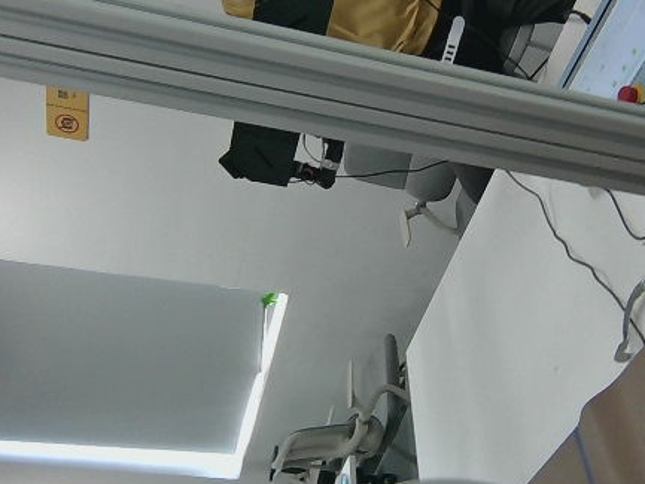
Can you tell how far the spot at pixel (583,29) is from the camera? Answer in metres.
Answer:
about 1.100 m
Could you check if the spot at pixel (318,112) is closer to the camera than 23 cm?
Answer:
no
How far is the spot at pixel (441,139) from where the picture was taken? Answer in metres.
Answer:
about 0.474 m
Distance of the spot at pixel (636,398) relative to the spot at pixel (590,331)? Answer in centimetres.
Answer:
about 29.5 cm
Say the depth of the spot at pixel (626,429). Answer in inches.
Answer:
about 27.8 in
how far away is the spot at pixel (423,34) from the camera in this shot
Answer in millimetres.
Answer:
about 1517 mm
